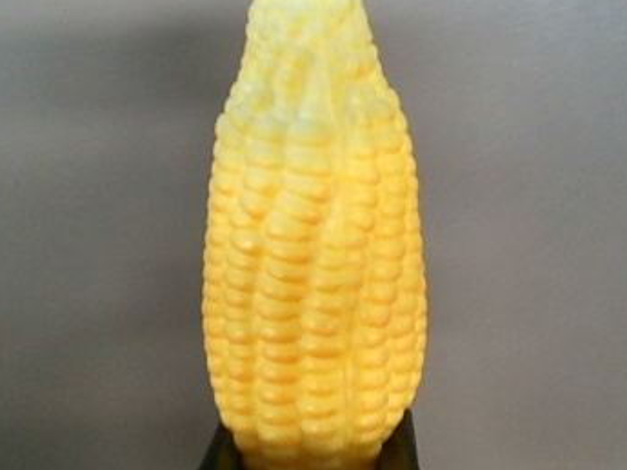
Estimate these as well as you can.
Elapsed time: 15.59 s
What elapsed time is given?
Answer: 15.59 s
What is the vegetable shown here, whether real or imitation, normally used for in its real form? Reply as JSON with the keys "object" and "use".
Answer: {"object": "corn", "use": "eating as food"}
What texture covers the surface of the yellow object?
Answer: Bumpy rows of kernels
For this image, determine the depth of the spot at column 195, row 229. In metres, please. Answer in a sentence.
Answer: In this image, the depth of the spot at column 195, row 229 is roughly 0.265 m.
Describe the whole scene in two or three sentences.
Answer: A yellow ear of corn, possibly a toy, stands out against a plain gray background. Its narrow, paler end points toward the top of the picture. Dark pieces, likely part of a gripper, are visible on either side of its lower end.
